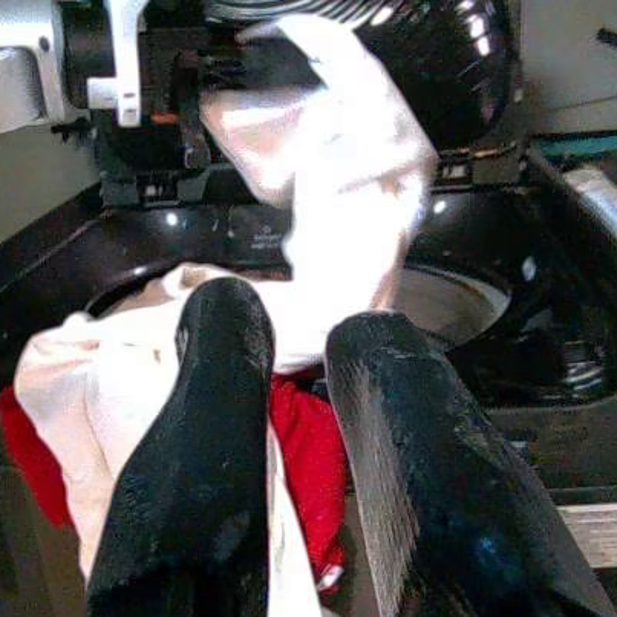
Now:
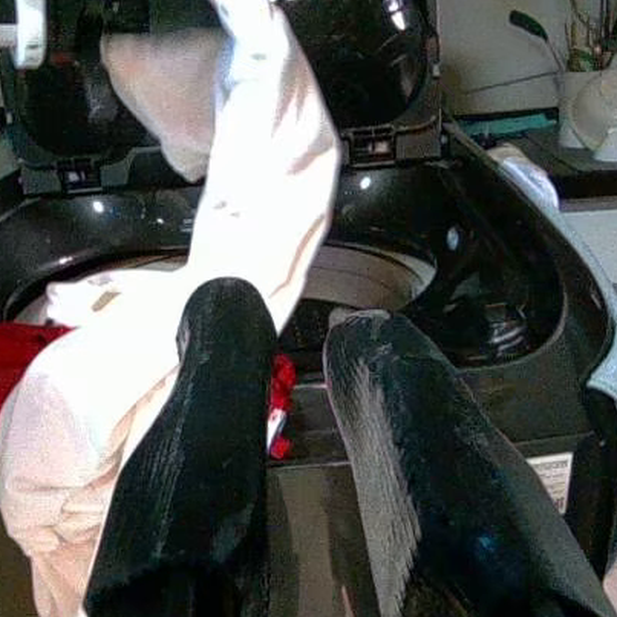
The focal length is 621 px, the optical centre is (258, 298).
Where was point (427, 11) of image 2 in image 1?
[511, 34]
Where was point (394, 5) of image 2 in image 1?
[478, 30]
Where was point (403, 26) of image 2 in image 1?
[486, 51]
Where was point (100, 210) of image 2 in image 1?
[174, 223]
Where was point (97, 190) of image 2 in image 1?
[172, 204]
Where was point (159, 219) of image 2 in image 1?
[230, 233]
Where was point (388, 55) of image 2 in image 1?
[469, 80]
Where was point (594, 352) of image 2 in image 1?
out of view
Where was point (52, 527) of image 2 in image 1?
hidden
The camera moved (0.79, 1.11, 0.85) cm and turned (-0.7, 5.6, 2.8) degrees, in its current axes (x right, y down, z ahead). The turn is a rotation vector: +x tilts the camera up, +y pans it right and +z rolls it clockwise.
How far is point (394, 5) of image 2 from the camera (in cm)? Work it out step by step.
In image 1: (478, 30)
Lens distortion: small
With the camera's turn undone = (478, 30) rotated by (0.7, -5.6, -2.8) degrees = (400, 20)
Shift in y = 20 - 5 = 15 px
Pixels from centre = 20 - 298 = -278 px
Depth = (focal length * move down - pixels from centre * move ahead) / shift = (621 * 1.11 - (-278) * 0.85) / 15 = (689.31 - (-236.3)) / 15 = 925.61 / 15 = 61.7 cm
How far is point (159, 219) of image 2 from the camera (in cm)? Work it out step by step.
In image 1: (230, 233)
Lens distortion: small
With the camera's turn undone = (230, 233) rotated by (0.7, -5.6, -2.8) degrees = (165, 228)
Shift in y = 228 - 219 = 9 px, too small to triangulate
Depth ~ 71.1 cm
